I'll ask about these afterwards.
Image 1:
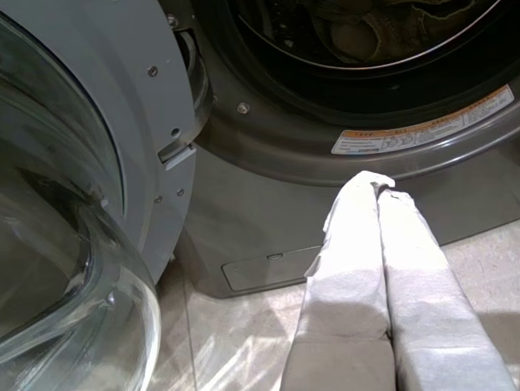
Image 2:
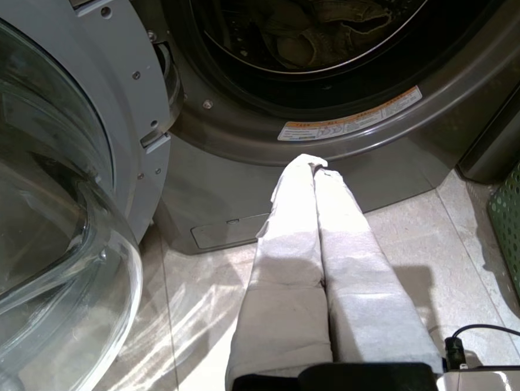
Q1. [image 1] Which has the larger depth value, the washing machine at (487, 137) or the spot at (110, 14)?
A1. the washing machine at (487, 137)

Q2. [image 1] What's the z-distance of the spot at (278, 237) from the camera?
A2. 27.3 in

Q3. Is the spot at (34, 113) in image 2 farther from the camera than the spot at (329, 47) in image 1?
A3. no

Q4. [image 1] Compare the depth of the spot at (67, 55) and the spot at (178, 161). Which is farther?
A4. the spot at (178, 161)

